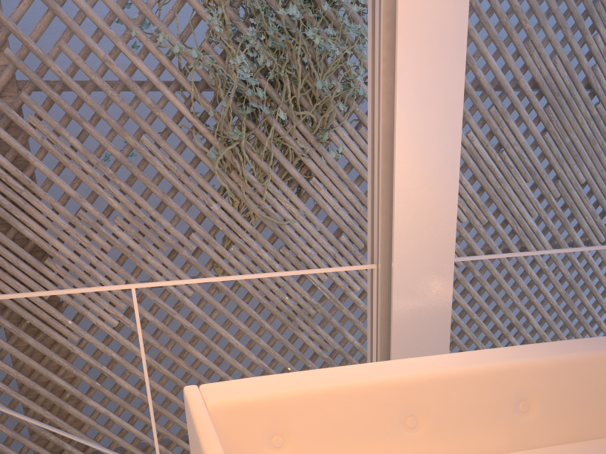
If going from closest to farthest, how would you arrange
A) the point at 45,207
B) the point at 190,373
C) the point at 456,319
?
1. the point at 45,207
2. the point at 190,373
3. the point at 456,319

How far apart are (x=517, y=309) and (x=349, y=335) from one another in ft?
7.67

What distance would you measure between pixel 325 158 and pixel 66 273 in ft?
4.12

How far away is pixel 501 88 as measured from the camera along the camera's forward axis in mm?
3514

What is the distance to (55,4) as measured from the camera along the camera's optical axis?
2.65 metres

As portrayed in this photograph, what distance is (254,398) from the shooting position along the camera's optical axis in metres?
0.97

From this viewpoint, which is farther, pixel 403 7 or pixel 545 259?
pixel 545 259

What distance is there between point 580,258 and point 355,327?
1.46 metres

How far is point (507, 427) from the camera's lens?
3.47ft

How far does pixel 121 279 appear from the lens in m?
2.73

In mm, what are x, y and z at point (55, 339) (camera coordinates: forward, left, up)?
(2622, 1066, -458)

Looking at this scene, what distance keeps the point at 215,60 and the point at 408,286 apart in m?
1.73

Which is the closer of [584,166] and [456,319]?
[456,319]

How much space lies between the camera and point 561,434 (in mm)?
1079

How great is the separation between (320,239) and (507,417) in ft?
6.67

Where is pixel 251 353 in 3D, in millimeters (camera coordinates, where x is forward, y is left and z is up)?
(2946, 250, -583)

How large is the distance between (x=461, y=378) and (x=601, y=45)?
2.99m

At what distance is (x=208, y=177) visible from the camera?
2.92 meters

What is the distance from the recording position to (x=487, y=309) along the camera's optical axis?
11.3 feet

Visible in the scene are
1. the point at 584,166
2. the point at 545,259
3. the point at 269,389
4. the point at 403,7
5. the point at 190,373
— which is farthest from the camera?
the point at 545,259

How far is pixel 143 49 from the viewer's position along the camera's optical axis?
9.26 feet

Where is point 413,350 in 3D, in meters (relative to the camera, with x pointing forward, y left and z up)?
(1.45, -0.26, -0.28)
